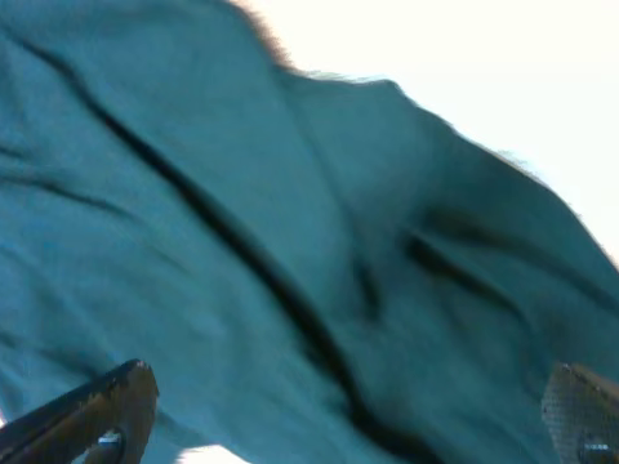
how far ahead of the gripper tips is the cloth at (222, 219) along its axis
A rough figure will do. Moving straight along its axis, the tool tip reaches the level of the cloth at (222, 219) after 14 cm.
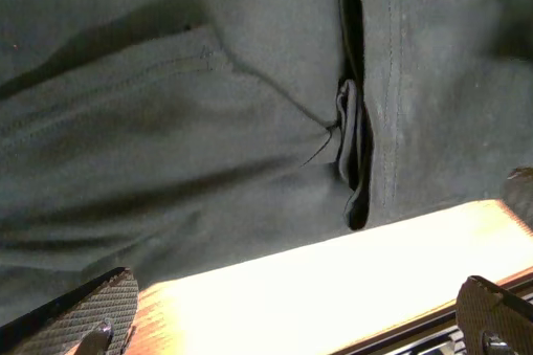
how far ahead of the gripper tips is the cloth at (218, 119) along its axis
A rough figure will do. Moving straight along its axis, the tool tip reaches the level of the cloth at (218, 119) after 9 cm.
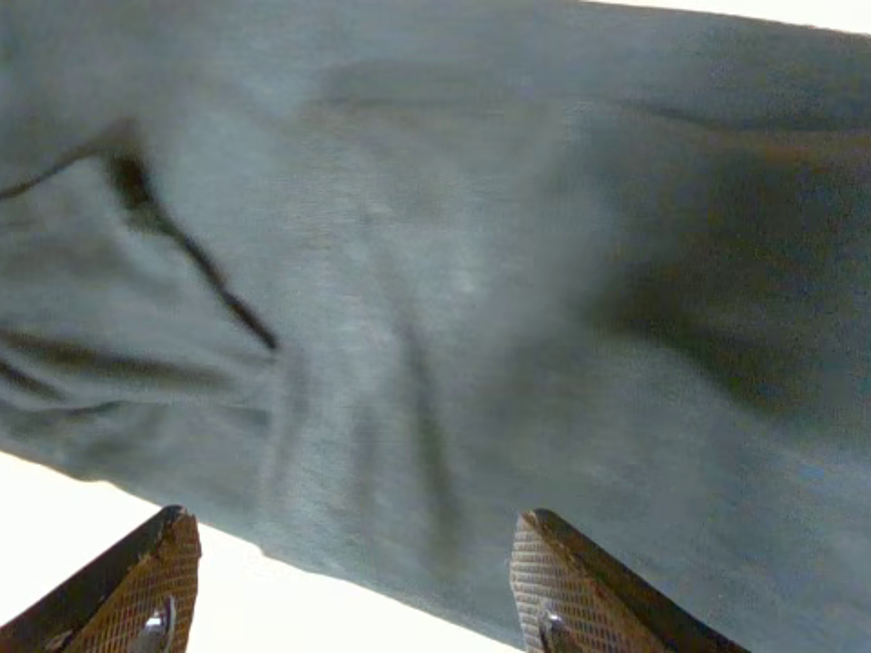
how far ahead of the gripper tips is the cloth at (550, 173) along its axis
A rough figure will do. Moving straight along its axis, the tool tip reaches the level of the cloth at (550, 173) after 8 cm.
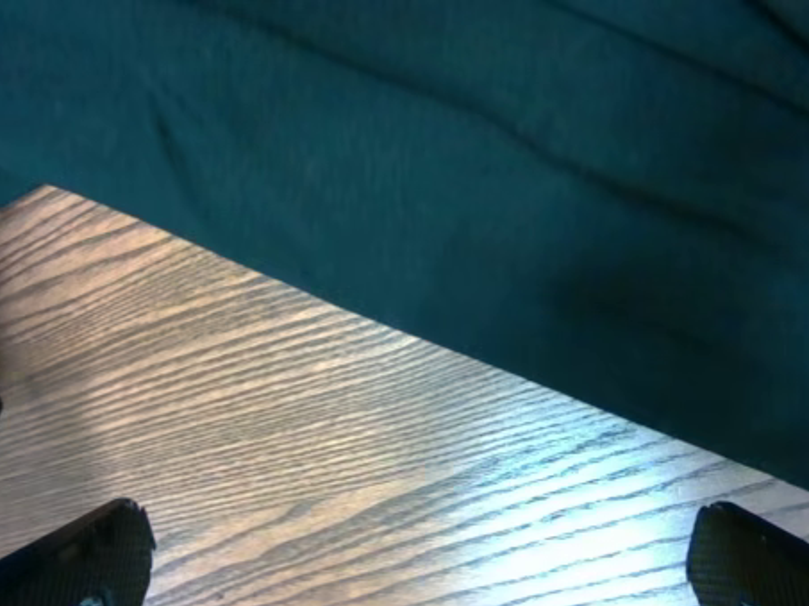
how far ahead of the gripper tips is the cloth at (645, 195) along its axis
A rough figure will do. Moving straight along its axis, the tool tip reaches the level of the cloth at (645, 195) after 10 cm.
